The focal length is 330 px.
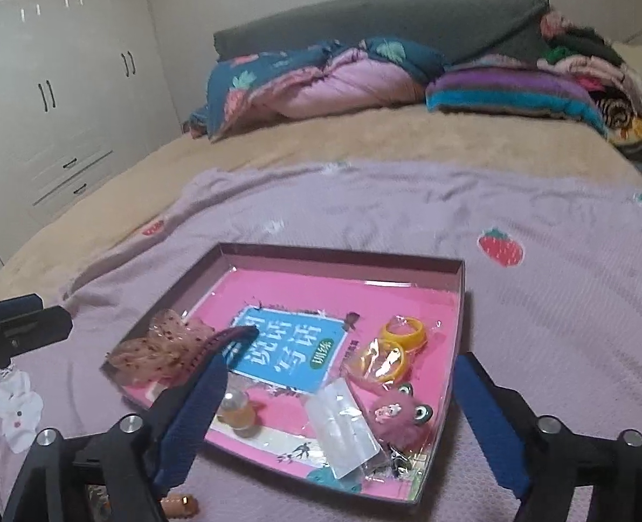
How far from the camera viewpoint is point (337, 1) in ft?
5.273

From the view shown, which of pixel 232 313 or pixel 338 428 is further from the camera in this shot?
pixel 232 313

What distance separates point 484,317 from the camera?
10.65 inches

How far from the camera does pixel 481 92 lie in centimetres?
87.4

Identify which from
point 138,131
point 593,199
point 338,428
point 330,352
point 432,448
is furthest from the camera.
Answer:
point 138,131

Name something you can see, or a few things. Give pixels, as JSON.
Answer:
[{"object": "bagged yellow hoops", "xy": [394, 347]}]

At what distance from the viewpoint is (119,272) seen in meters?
0.443

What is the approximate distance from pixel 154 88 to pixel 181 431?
3093 millimetres

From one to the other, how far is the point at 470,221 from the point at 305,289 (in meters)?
0.232

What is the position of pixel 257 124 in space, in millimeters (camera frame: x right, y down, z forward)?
(-271, -568, 1291)

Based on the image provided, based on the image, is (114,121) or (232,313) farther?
(114,121)

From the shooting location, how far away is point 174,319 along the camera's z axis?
334 millimetres

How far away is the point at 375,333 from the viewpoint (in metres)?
0.292

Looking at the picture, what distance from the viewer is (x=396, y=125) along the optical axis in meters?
0.903

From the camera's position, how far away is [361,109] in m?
1.178

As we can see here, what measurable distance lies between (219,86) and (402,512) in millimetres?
1485

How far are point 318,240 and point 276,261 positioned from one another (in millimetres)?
66

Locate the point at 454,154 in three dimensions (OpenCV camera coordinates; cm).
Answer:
(28.0, -22.7, 63.6)
